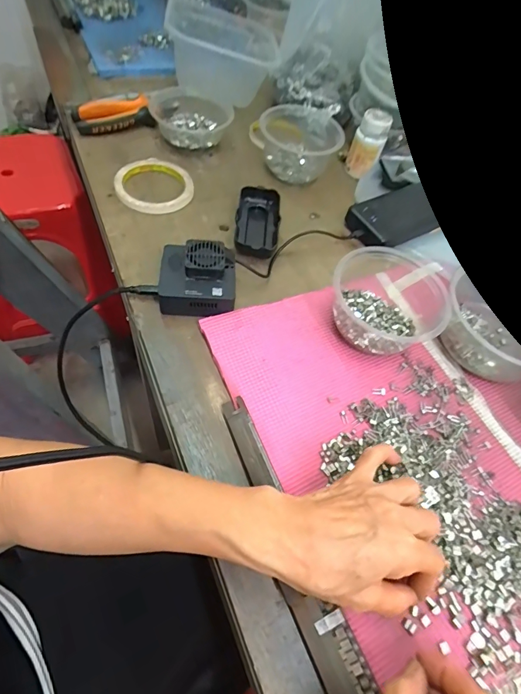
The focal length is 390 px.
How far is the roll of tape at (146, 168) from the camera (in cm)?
51.2
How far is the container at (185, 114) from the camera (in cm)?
57.5
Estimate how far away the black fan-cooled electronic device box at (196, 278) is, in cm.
41.6
